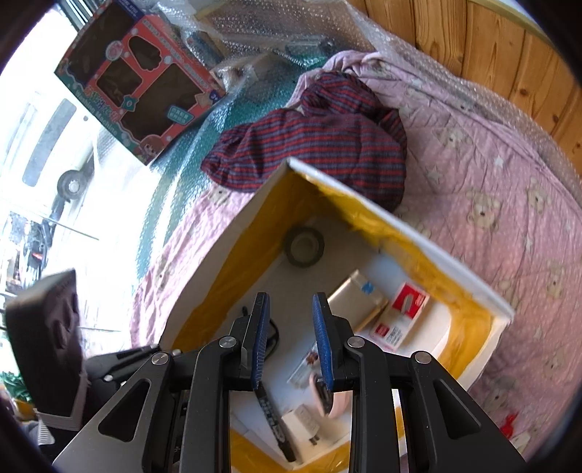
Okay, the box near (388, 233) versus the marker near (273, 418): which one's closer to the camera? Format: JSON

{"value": "box"}

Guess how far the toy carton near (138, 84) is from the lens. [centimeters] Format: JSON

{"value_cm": 34.5}

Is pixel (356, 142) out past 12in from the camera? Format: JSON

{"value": false}

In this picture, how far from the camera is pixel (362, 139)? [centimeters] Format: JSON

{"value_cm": 22.8}

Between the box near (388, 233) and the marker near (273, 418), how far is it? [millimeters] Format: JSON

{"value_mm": 256}

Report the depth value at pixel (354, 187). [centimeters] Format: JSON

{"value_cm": 22.8}

